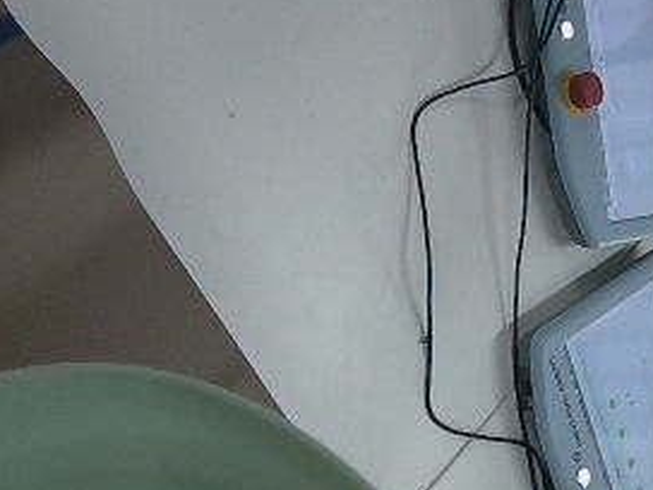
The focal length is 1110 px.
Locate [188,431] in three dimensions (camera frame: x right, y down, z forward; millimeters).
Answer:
(-28, 38, 228)

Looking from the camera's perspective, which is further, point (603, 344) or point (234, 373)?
point (603, 344)

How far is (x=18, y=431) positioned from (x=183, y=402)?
3.3 cm

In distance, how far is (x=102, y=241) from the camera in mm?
561

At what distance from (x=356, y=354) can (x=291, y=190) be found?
12.1 centimetres

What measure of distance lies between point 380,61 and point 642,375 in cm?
35.2

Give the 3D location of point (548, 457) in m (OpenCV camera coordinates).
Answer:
(0.173, 0.167, 0.855)

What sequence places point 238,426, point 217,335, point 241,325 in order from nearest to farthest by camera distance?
point 238,426
point 217,335
point 241,325

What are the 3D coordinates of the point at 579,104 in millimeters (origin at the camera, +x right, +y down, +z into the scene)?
(199, -112, 880)

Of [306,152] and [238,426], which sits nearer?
[238,426]

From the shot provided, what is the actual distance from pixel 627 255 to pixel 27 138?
0.587 meters

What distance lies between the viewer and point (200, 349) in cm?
58.7

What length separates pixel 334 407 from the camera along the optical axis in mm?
768

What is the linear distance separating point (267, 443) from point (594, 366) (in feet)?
2.325

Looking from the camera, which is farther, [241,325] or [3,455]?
[241,325]

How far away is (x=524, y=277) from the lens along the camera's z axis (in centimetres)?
89.1

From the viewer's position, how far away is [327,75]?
78.7 cm

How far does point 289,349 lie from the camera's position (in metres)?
0.750

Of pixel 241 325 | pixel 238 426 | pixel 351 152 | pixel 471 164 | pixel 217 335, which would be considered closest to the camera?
pixel 238 426

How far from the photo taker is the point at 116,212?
56.6 cm

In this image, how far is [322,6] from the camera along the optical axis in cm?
78.9

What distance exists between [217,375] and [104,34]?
0.223 m

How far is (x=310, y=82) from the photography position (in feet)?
2.552
